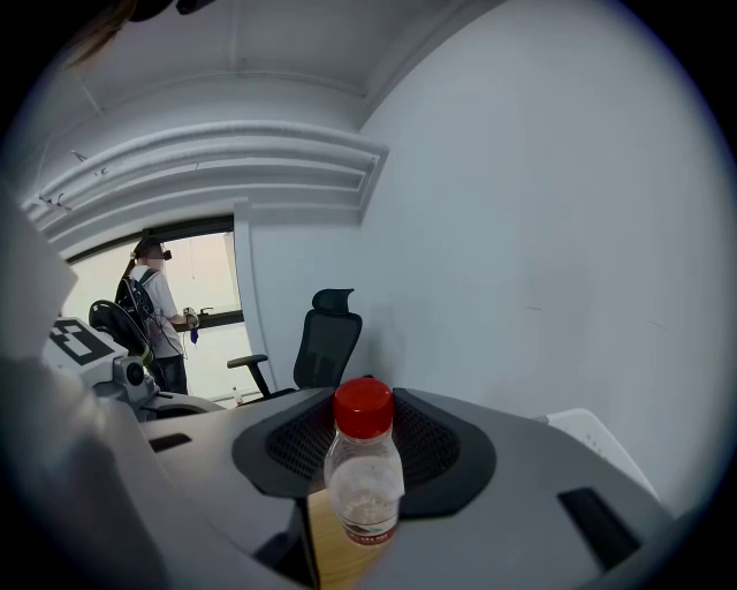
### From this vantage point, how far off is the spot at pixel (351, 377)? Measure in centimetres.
166.2 cm.

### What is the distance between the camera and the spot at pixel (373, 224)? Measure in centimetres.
129.2 cm.

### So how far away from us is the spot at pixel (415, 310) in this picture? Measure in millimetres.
1059 mm.

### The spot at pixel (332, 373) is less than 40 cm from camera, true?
No.

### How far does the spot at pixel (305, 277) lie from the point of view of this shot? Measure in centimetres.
134.8 cm.

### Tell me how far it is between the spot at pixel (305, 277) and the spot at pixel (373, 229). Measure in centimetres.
65.7 cm.

